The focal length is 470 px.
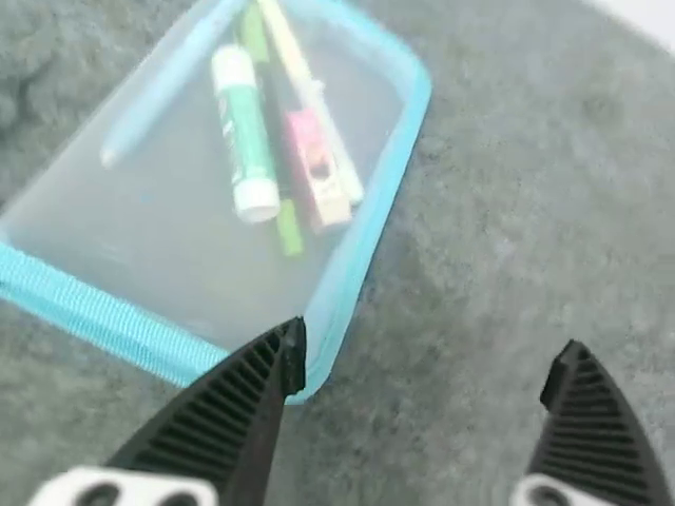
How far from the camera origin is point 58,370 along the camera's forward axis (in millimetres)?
169

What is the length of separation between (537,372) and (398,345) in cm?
8.0

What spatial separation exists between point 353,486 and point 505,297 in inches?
4.93

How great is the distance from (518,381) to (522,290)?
0.05 metres

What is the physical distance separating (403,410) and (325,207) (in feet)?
0.33

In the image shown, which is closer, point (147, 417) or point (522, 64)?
point (147, 417)

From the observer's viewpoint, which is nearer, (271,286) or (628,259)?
(271,286)

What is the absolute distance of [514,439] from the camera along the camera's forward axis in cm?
22.8

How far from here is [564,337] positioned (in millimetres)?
261

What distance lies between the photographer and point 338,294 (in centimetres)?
21.8

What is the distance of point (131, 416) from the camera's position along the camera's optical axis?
17.2 cm

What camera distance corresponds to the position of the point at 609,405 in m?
0.10

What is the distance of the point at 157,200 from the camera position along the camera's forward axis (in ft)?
0.67

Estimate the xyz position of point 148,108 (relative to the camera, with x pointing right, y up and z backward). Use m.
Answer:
(-0.091, 0.066, -0.217)

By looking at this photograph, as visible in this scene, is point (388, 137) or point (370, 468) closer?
point (370, 468)

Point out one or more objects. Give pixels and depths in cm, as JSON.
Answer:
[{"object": "light blue pen", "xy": [157, 105], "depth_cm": 21.9}]

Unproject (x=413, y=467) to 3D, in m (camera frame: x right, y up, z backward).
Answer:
(0.028, -0.092, -0.204)

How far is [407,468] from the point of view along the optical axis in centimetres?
20.3
